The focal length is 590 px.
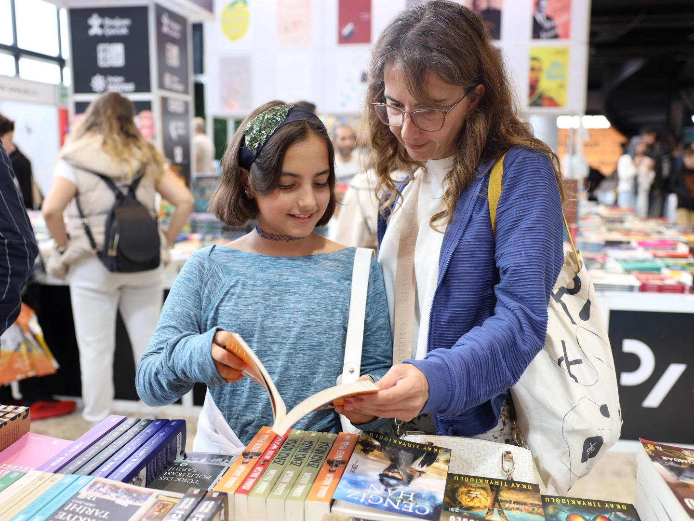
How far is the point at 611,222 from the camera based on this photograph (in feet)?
22.1

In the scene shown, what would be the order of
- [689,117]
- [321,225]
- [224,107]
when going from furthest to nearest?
[689,117]
[224,107]
[321,225]

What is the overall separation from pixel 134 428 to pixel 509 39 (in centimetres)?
498

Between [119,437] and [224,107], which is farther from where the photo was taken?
[224,107]

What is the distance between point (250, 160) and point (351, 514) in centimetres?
75

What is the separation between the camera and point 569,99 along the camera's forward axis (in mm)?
5088

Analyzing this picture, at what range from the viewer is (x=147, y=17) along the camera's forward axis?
481cm

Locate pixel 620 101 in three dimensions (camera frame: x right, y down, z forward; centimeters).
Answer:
(1011, -589, 2182)

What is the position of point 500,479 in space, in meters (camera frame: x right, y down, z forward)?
(0.24, 0.34, 0.92)

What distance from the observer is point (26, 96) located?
6.69 m

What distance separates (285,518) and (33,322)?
9.92 ft

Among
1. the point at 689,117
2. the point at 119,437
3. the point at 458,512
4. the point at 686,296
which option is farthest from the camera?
the point at 689,117

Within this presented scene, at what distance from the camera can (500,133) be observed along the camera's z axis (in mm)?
1157

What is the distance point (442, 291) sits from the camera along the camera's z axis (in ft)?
3.70

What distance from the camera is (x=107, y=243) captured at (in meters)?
2.97

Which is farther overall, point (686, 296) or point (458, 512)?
point (686, 296)

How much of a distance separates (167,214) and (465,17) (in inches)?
141

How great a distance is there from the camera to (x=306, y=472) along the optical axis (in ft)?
2.87

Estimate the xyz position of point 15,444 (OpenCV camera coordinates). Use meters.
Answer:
(-0.58, 0.32, 1.02)

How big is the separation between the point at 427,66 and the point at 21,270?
44.8 inches

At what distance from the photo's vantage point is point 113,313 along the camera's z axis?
3198 millimetres

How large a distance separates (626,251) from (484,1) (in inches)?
101
